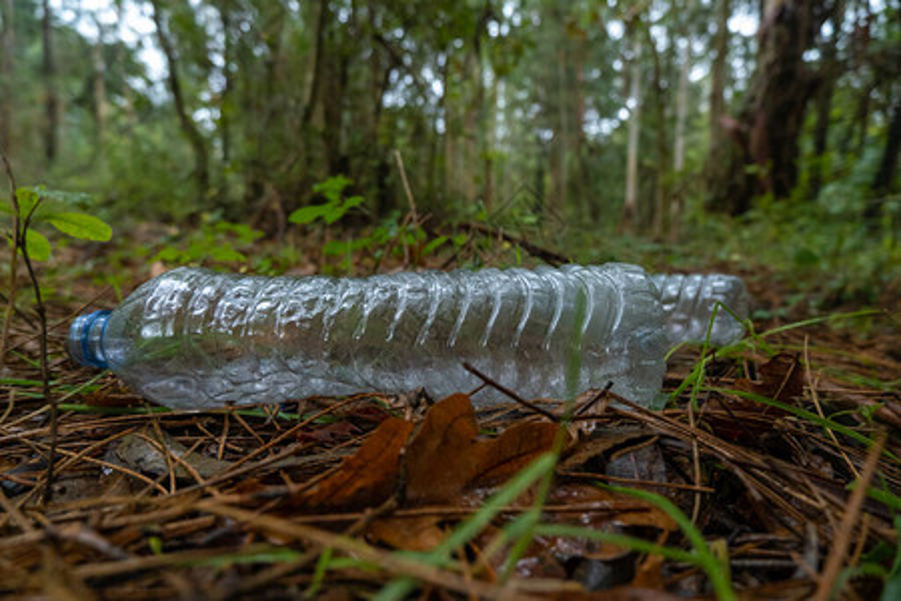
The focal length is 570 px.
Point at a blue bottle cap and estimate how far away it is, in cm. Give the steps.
Location: (89, 339)
Edges: (85, 363), (95, 311)
Span in pixels = sqrt((95 - 85)**2 + (363 - 311)**2) = 53 px
Actual span ~ 2.7 cm
Distance from the camera = focal length * actual span / span in pixels = 570 * 2.7 / 53 = 29.0 cm
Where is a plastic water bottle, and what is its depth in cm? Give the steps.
Location: (381, 337)
Edges: (69, 343), (663, 331)
Span in pixels = sqrt((663 - 69)**2 + (343 - 331)**2) = 594 px
Actual span ~ 34.7 cm
Distance from the camera = focal length * actual span / span in pixels = 570 * 34.7 / 594 = 33.3 cm
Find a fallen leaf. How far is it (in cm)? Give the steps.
Location: (465, 453)
Edges: (405, 467), (557, 431)
Span in pixels = sqrt((557 - 405)**2 + (467 - 431)**2) = 156 px
Actual span ~ 5.5 cm
Distance from the camera = focal length * actual span / span in pixels = 570 * 5.5 / 156 = 20.1 cm
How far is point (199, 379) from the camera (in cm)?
31.4
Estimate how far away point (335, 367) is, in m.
0.332
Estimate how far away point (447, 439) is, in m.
0.200
